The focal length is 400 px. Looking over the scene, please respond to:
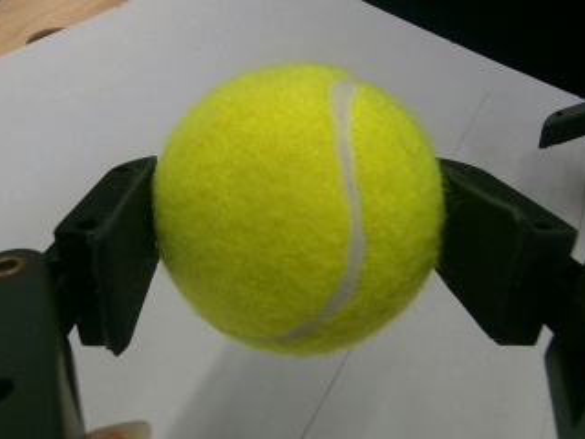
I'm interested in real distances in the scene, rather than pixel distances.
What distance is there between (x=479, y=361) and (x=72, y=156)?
25.0 centimetres

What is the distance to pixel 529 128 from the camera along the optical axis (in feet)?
1.119

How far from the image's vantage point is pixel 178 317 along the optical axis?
18.3cm

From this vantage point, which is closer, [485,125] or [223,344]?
[223,344]

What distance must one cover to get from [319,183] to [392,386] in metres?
0.152

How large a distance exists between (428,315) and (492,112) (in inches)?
8.52

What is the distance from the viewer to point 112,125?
248 millimetres

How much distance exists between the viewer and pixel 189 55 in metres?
0.307

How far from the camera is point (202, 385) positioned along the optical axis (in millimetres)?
168

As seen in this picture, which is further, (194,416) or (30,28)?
(30,28)

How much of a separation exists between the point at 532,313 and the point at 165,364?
14.3 cm

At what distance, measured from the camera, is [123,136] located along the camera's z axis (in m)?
0.244

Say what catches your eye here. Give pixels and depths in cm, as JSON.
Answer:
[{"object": "fuzzy yellow-green tennis ball", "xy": [297, 205], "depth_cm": 6.7}]

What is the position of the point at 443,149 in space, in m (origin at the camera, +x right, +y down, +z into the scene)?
(0.112, -0.052, 0.302)

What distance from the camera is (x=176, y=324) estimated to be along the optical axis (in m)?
0.181

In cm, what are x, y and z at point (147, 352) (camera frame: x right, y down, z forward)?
(-6.4, 5.9, 17.1)

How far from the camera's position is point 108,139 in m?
0.240

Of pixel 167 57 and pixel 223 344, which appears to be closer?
pixel 223 344
